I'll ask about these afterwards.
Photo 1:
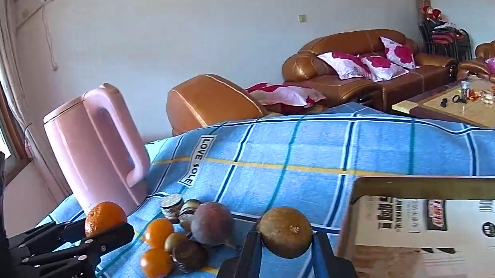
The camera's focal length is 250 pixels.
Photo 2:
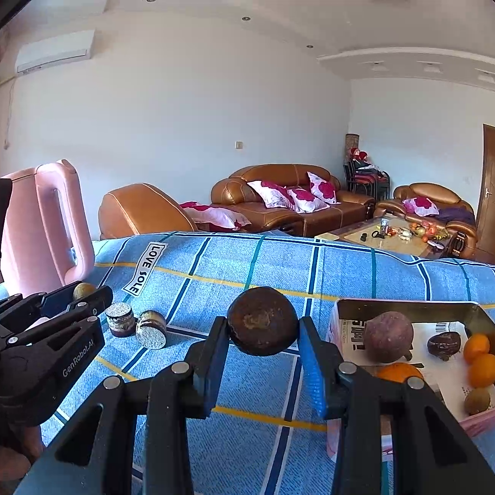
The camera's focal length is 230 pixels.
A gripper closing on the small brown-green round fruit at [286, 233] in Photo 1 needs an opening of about 3cm.
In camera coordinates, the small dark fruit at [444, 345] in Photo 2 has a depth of 17cm.
